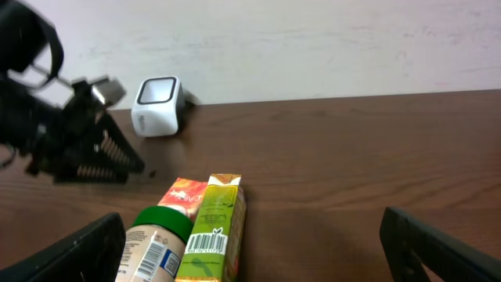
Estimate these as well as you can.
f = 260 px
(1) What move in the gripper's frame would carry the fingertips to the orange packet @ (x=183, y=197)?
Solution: Left by 7.5 cm; down by 10.9 cm; forward by 16.5 cm.
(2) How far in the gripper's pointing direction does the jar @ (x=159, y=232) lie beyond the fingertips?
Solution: Approx. 9.8 cm.
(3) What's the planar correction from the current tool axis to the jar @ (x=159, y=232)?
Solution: Left by 7.9 cm; down by 9.7 cm.
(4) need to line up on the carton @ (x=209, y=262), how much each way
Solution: Left by 3.1 cm; down by 10.2 cm.
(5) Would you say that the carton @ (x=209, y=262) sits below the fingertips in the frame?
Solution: Yes.
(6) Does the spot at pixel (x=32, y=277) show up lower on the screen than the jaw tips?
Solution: Yes.
